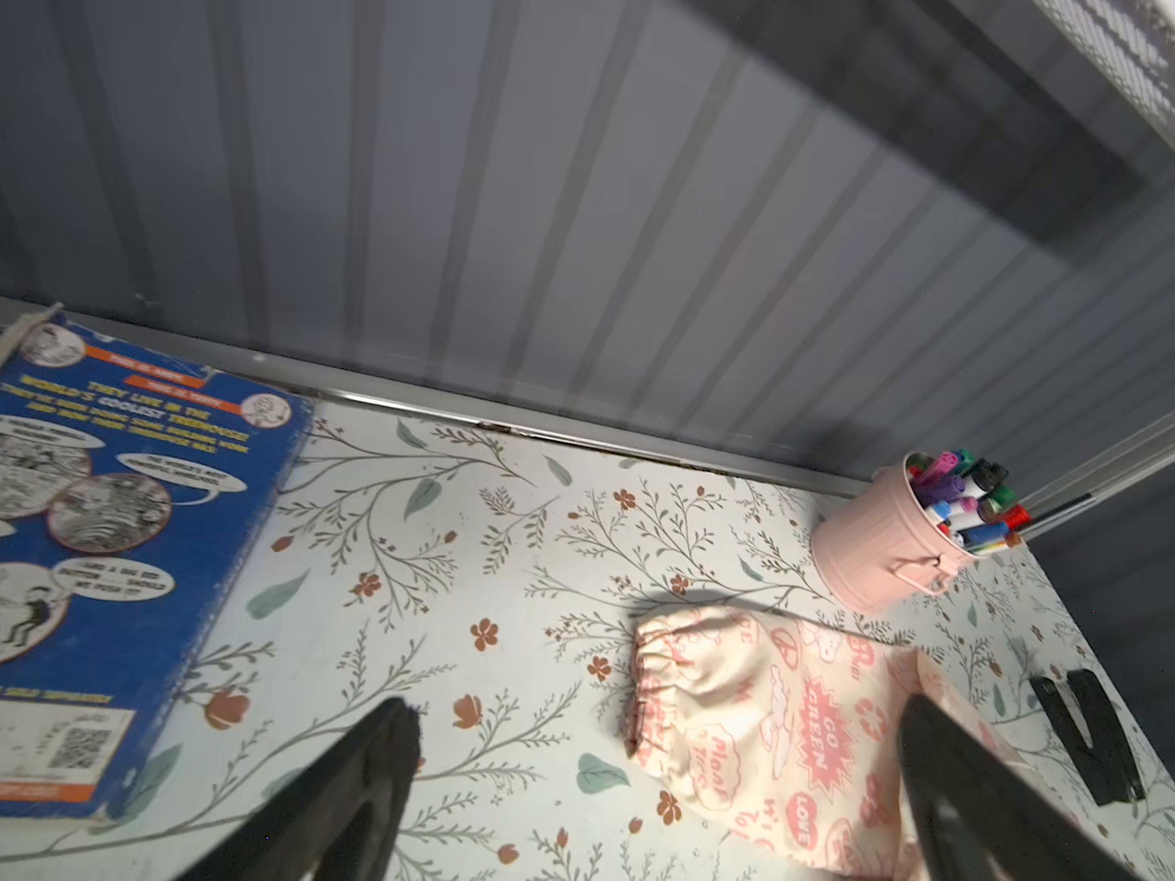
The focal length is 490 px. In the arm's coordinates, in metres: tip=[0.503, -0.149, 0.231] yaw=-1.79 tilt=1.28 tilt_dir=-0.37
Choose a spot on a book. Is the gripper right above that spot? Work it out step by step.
Book: at (100, 550)
Going straight down, the gripper lands at: (456, 859)
Offset right in the image ~ -0.180 m
Offset up in the image ~ 0.089 m
Image right, in the arm's axes = (cos(yaw), sin(yaw)) = (cos(-1.79), sin(-1.79)) = (-0.217, -0.976)
Image up, in the arm's axes = (-sin(yaw), cos(yaw)) = (0.976, -0.217)
Move = offset right * image right + offset up * image up = -0.180 * (-0.217, -0.976) + 0.089 * (0.976, -0.217) = (0.126, 0.156) m
Target = tip + move = (0.503, -0.149) + (0.126, 0.156) = (0.629, 0.007) m
Length of the move = sqrt(0.126**2 + 0.156**2) = 0.201 m
Lined up (within 0.02 m)? 0.201 >= 0.02, so no
